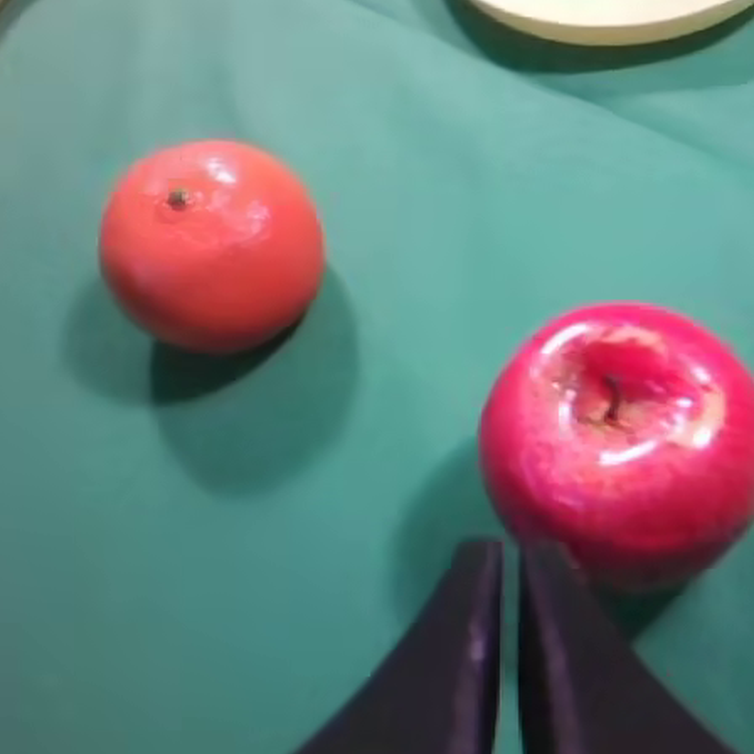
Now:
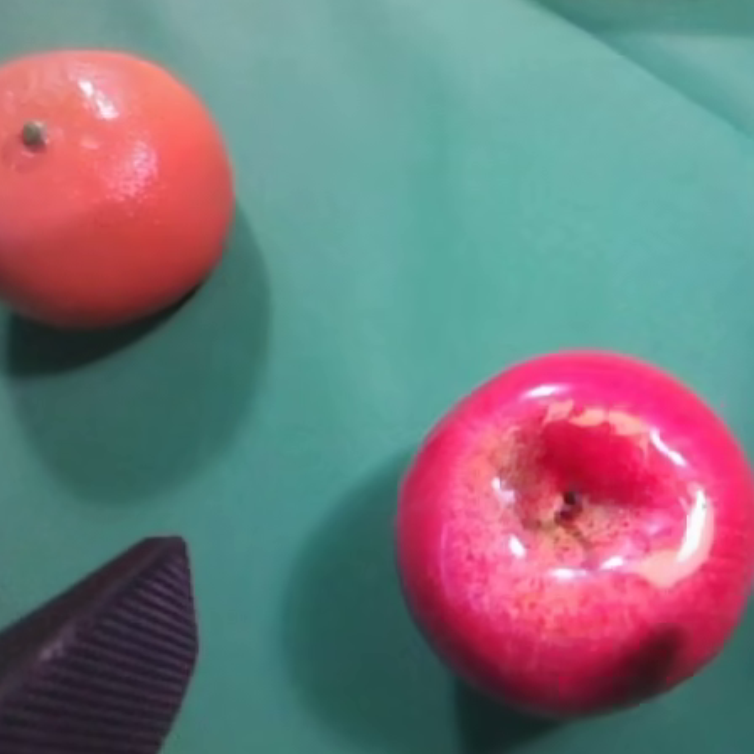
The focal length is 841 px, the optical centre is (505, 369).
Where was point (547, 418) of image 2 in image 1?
[586, 340]
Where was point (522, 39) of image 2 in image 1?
[537, 111]
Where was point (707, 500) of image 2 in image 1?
[718, 387]
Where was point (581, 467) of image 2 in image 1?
[617, 376]
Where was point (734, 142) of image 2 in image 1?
[717, 166]
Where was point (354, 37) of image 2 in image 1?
[404, 126]
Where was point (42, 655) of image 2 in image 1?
on the gripper
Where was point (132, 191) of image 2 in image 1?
[251, 233]
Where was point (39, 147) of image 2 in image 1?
[181, 206]
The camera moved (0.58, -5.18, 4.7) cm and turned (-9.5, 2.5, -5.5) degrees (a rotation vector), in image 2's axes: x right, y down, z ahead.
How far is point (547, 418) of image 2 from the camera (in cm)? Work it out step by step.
In image 1: (586, 340)
Lens distortion: small
Corrected for the turn = (586, 340) rotated by (9.5, -2.5, 5.5) degrees = (559, 205)
Parallax in y = 205 − 418 = -213 px
Pixels from centre = 205 − 369 = -164 px
Depth = (focal length × move down − pixels from centre × move ahead) / parallax = (841 × (-5.18) − (-164) × 4.7) / (-213) = (-4356.38 − (-770.8)) / (-213) = -3585.58 / (-213) = 16.8 cm
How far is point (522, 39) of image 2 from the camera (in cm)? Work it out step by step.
In image 1: (537, 111)
Lens distortion: small
Corrected for the turn = (537, 111) rotated by (9.5, -2.5, 5.5) degrees = (534, -48)
Parallax in y = -48 − 39 = -87 px
Pixels from centre = -48 − 369 = -417 px
Depth = (focal length × move down − pixels from centre × move ahead) / parallax = (841 × (-5.18) − (-417) × 4.7) / (-87) = (-4356.38 − (-1959.9)) / (-87) = -2396.48 / (-87) = 27.5 cm
